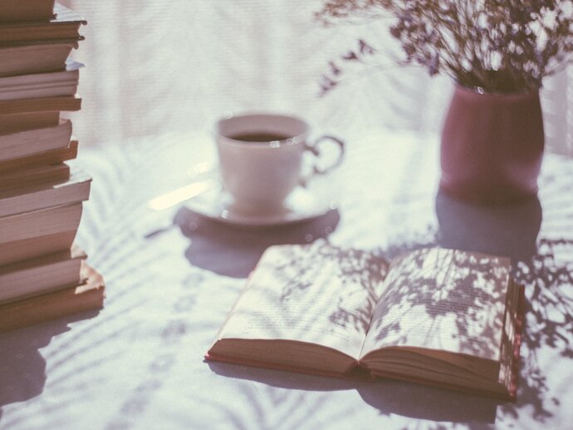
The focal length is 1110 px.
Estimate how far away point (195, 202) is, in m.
1.081
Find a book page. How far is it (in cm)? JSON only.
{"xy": [309, 297], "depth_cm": 90.1}
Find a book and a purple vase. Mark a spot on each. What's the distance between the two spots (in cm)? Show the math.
Book: at (380, 318), depth ≈ 87.0 cm
Purple vase: at (492, 146), depth ≈ 104.6 cm
Offset in the image plane ≈ 18.8 cm
Depth offset = 104.6 - 87.0 = 17.6 cm
Distance = sqrt(offset in the image plane^2 + depth offset^2) = sqrt(18.8^2 + 17.6^2) = 25.8 cm
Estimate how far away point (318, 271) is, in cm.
93.8
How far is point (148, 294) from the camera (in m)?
0.945
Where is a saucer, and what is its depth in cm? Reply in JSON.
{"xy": [281, 215], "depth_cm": 106.0}
